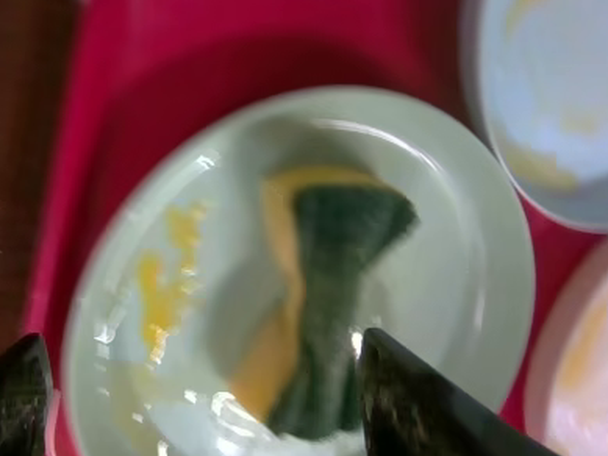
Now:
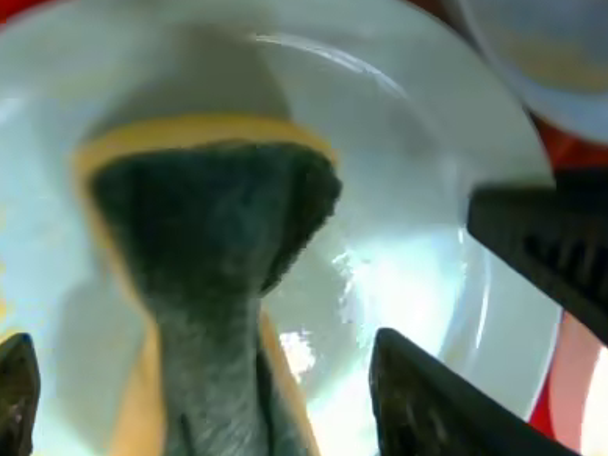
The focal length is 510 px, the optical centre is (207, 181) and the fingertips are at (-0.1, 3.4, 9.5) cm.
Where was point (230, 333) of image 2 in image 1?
[352, 292]
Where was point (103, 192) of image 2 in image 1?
[300, 202]
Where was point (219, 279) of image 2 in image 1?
[353, 258]
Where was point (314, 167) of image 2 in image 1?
[403, 204]
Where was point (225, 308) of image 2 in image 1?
[352, 277]
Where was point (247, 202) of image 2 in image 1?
[373, 217]
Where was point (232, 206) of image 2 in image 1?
[366, 218]
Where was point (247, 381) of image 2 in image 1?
[354, 325]
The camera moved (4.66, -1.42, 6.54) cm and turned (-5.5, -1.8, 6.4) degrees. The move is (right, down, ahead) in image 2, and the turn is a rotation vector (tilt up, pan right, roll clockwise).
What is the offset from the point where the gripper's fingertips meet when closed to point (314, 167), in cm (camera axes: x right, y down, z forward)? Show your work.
In image 1: (403, 204)
Lens distortion: small
Without the rotation = (403, 204) rotated by (5.5, 1.8, -6.4) degrees = (421, 132)
Parallax in x = 421 - 314 = 107 px
Pixels from centre = 421 - 207 = 214 px
Depth = (focal length × move right - pixels from centre × move ahead) / parallax = (510 × 4.66 - 214 × 6.54) / 107 = (2376.6 - 1399.56) / 107 = 977.04 / 107 = 9.1 cm
Right of the camera = (x - centre x) × depth / focal length = (314 - 207) × 9.1 / 510 = 1.9 cm
Down from the camera = (y - centre y) × depth / focal length = (167 - 181) × 9.1 / 510 = -0.2 cm
Offset = (right, down, depth) - fingertips = (1.9, -0.2, 9.1) - (-0.1, 3.4, 9.5) = (2.0, -3.6, -0.4) cm
Between the fingers? no
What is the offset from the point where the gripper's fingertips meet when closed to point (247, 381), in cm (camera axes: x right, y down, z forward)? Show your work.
In image 1: (354, 325)
Lens distortion: small
Without the rotation = (354, 325) rotated by (5.5, 1.8, -6.4) degrees = (381, 257)
Parallax in x = 381 - 247 = 134 px
Pixels from centre = 381 - 207 = 174 px
Depth = (focal length × move right - pixels from centre × move ahead) / parallax = (510 × 4.66 - 174 × 6.54) / 134 = (2376.6 - 1137.96) / 134 = 1238.64 / 134 = 9.2 cm
Right of the camera = (x - centre x) × depth / focal length = (247 - 207) × 9.2 / 510 = 0.7 cm
Down from the camera = (y - centre y) × depth / focal length = (381 - 181) × 9.2 / 510 = 3.6 cm
Offset = (right, down, depth) - fingertips = (0.7, 3.6, 9.2) - (-0.1, 3.4, 9.5) = (0.8, 0.2, -0.3) cm
Between the fingers? yes
